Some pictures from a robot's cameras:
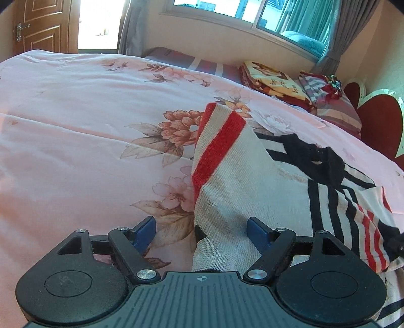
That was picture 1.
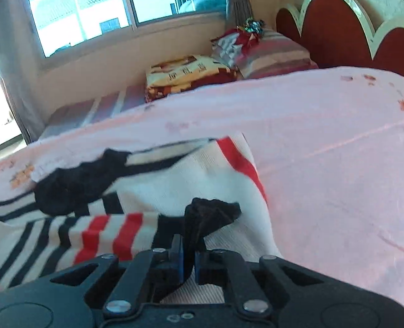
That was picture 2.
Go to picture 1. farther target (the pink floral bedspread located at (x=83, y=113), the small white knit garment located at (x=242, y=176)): the pink floral bedspread
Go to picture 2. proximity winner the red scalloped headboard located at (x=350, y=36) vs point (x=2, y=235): point (x=2, y=235)
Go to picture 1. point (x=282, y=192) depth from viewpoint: 19.1 centimeters
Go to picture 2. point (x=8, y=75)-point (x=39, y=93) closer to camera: point (x=8, y=75)
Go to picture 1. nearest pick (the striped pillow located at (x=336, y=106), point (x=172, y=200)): point (x=172, y=200)
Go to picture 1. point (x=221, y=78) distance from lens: 38.7 centimeters
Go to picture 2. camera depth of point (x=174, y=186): 23.6 centimeters
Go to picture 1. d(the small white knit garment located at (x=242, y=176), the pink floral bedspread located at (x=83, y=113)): 23.4 centimeters
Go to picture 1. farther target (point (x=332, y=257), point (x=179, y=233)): point (x=179, y=233)
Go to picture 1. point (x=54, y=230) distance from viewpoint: 12.4 centimeters
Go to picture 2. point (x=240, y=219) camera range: 17.9 centimeters
